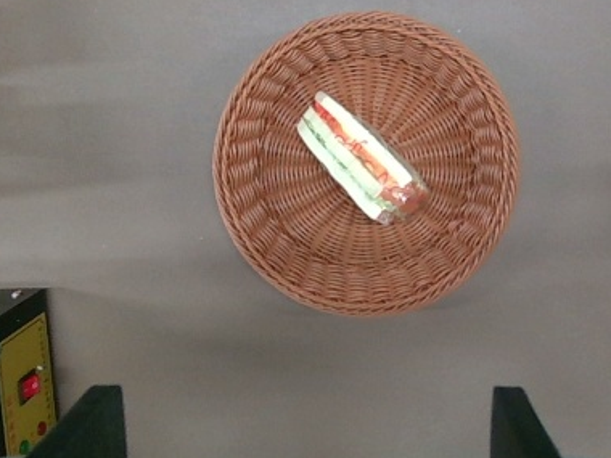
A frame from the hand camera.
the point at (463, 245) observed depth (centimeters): 58
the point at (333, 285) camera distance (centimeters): 60
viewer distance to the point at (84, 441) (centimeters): 13
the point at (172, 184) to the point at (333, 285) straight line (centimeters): 19
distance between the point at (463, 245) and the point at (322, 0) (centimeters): 27
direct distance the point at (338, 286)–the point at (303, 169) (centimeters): 12
